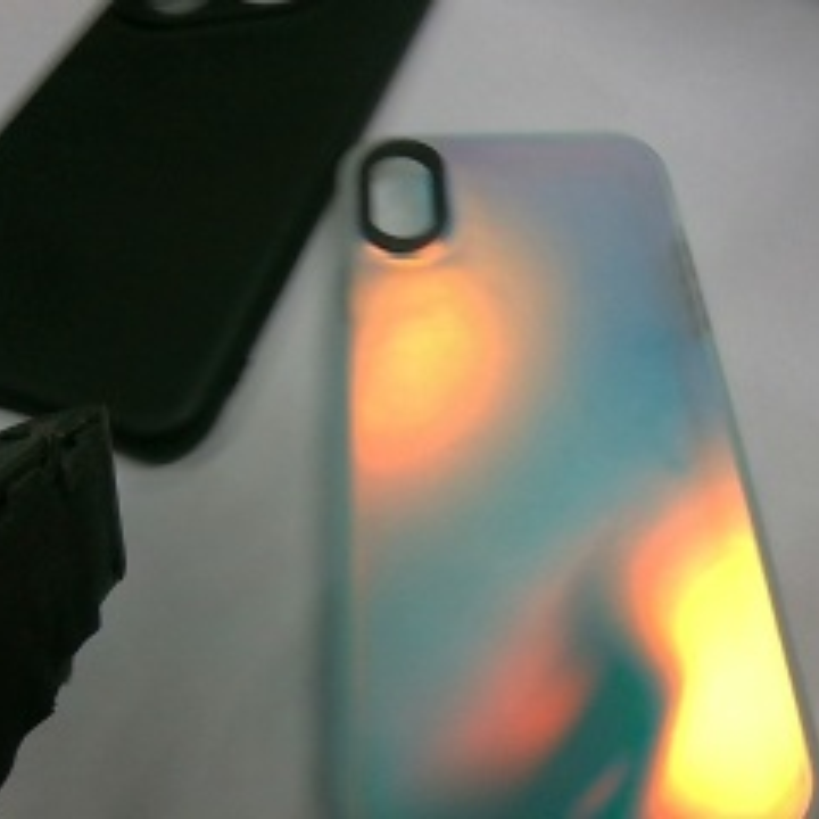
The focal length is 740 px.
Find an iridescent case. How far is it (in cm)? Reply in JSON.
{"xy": [564, 680], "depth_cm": 12.6}
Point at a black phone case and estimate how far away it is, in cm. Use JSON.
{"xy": [80, 288], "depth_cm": 14.8}
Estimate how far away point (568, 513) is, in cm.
14.0
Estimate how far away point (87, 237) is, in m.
0.153
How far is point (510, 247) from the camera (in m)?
0.168
